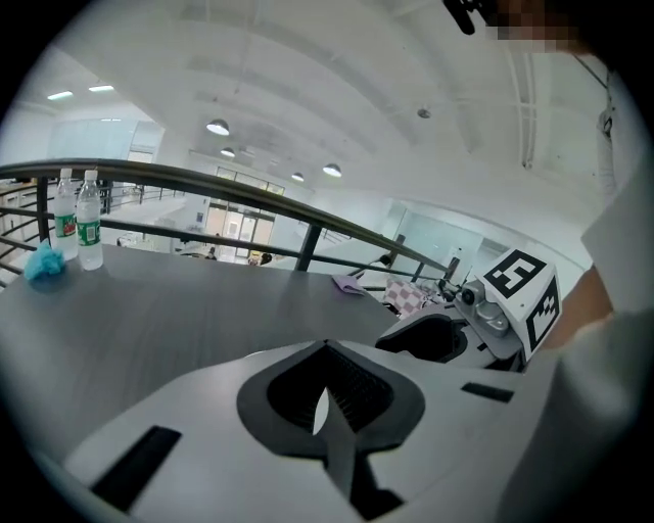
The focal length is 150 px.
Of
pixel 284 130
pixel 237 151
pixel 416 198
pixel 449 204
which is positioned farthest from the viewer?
pixel 237 151

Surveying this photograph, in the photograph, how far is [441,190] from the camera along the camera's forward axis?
275.3 centimetres

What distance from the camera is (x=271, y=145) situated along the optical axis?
14.927 feet

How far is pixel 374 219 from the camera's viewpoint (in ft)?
14.578

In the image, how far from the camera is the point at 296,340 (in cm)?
30.6

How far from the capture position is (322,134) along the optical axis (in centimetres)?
376.8

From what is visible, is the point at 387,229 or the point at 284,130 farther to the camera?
the point at 387,229

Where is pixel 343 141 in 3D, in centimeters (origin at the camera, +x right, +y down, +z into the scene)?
(51.1, -358.5, 384.2)

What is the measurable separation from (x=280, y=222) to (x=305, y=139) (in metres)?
3.716

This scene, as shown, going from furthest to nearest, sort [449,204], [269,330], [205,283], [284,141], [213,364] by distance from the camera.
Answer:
[284,141] → [449,204] → [205,283] → [269,330] → [213,364]

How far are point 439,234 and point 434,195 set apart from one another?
1.722m

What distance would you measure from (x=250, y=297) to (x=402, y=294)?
1194 millimetres

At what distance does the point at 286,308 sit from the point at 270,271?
0.215 metres

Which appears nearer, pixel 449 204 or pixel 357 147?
pixel 449 204

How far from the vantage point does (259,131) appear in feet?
12.741

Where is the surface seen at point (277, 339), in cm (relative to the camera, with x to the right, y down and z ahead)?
(-10.0, 15.7, 28.9)

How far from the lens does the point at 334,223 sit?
768 mm

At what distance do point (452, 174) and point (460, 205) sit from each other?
810 millimetres

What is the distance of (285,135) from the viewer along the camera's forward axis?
4039 millimetres

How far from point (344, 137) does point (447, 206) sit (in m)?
3.304

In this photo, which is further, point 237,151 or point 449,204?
point 237,151

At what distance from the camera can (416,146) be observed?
315.7 cm

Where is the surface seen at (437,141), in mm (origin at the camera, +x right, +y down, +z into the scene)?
(2561, -2801, 2534)
